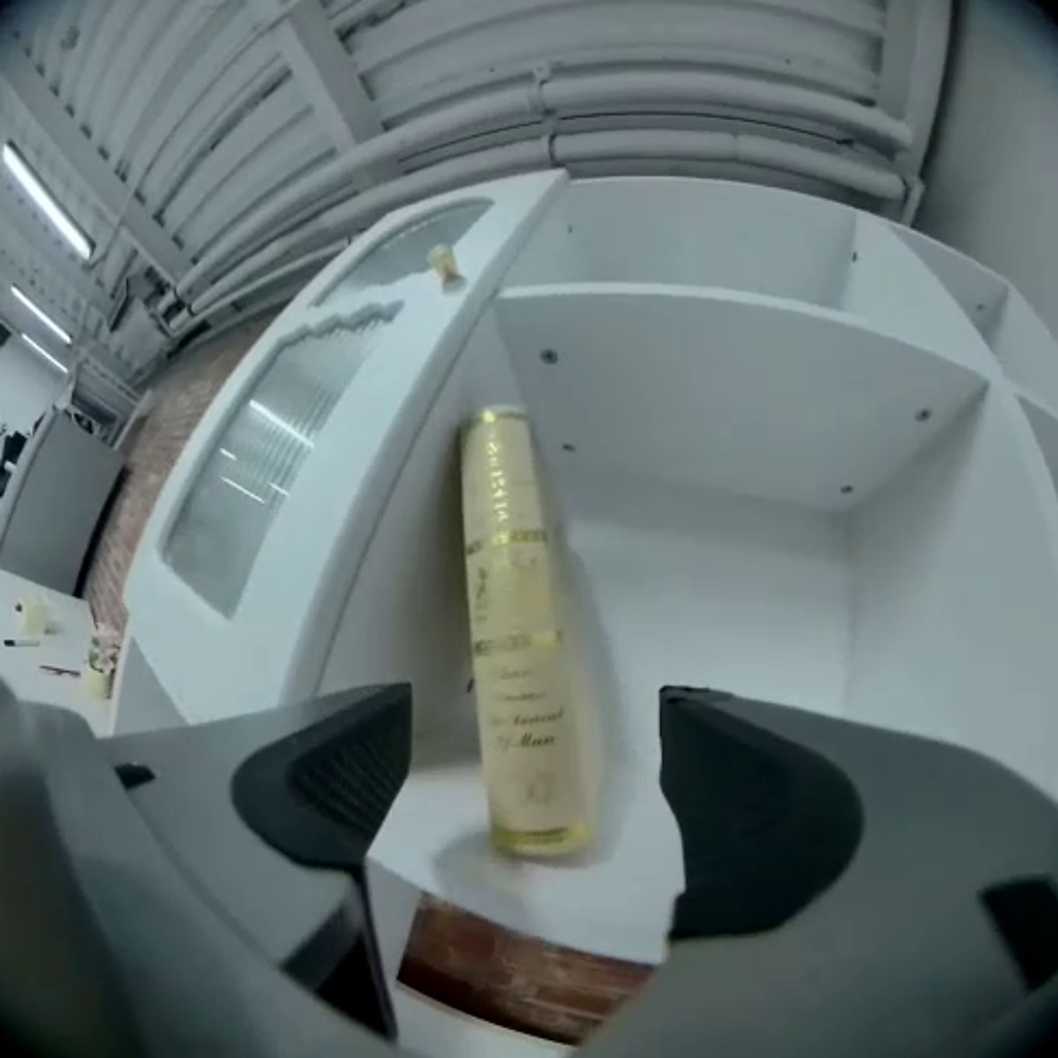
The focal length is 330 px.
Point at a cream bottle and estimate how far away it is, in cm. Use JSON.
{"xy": [517, 634], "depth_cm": 14.0}
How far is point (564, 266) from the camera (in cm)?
34.4
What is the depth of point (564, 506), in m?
0.39
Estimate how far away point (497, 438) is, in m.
0.18
